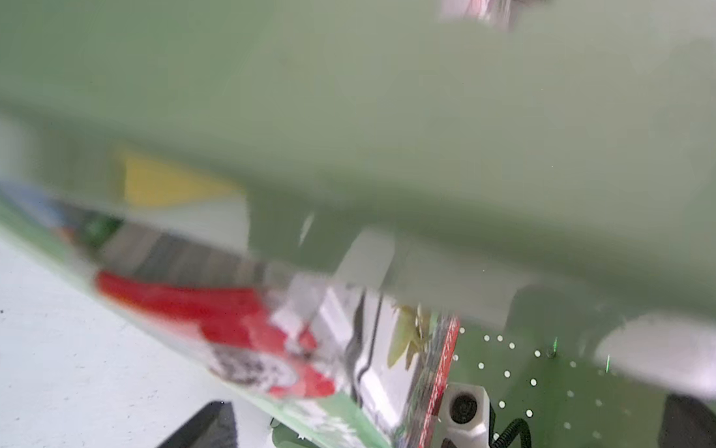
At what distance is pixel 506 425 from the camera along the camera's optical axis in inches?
18.26

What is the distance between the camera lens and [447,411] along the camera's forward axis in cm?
35.9

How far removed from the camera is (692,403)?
79mm

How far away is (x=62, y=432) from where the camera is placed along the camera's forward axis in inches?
10.30

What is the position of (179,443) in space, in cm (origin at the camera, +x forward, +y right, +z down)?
(9.3, -3.0, 3.6)

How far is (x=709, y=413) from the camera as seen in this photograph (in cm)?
7.6

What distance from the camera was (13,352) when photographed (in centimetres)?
22.5

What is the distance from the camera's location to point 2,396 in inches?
8.95

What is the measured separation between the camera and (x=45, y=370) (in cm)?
24.2

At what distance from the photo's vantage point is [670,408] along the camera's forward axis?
87mm
